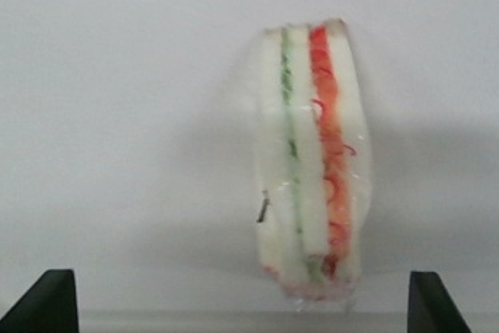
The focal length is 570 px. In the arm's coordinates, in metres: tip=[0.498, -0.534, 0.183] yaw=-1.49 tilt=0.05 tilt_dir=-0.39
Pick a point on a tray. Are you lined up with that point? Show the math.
Tray: at (82, 106)
Spot straight below the gripper: (259, 159)
Gap right in the image: about -0.104 m
Gap up in the image: about 0.028 m
Image right, in the arm's axes = (cos(yaw), sin(yaw)) = (cos(-1.49), sin(-1.49)) = (0.081, -0.997)
Image up, in the arm's axes = (-sin(yaw), cos(yaw)) = (0.997, 0.081)
Move = gap right * image right + gap up * image up = -0.104 * (0.081, -0.997) + 0.028 * (0.997, 0.081) = (0.019, 0.106) m
Goal = tip + move = (0.498, -0.534) + (0.019, 0.106) = (0.517, -0.428) m
Length of the move = sqrt(0.019^2 + 0.106^2) = 0.108 m
Lined up (within 0.02 m)? 0.108 >= 0.02, so no
